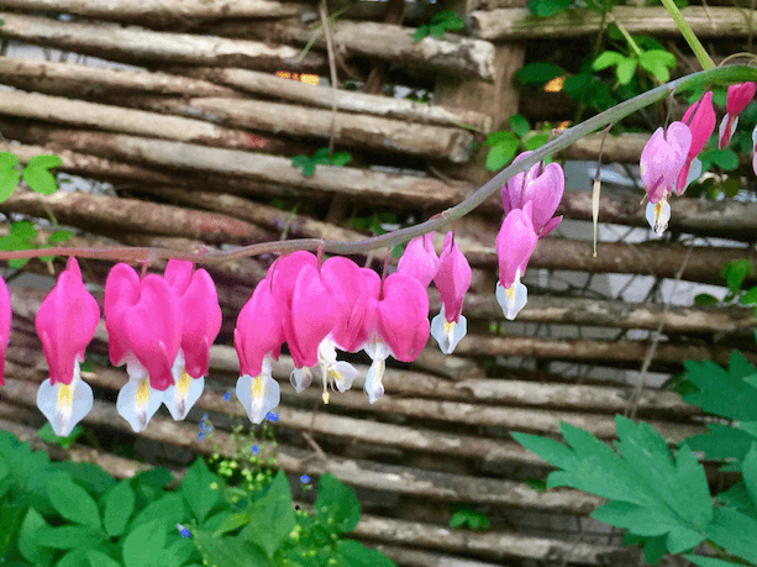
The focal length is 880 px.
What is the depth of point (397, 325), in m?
0.203
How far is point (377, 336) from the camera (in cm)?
21.0
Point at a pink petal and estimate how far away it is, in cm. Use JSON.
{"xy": [67, 323], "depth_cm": 19.1}
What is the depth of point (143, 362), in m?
0.193
